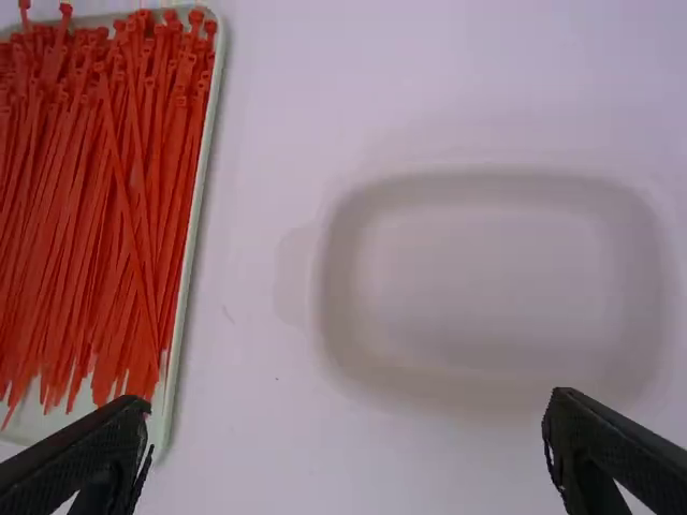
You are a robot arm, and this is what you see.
How do I get my jaws over to the white rounded-rectangular plastic dish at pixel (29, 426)? Need all three directions. (Unit: centimetres) Round it. -> left: 27 cm, down: 20 cm, forward: 18 cm
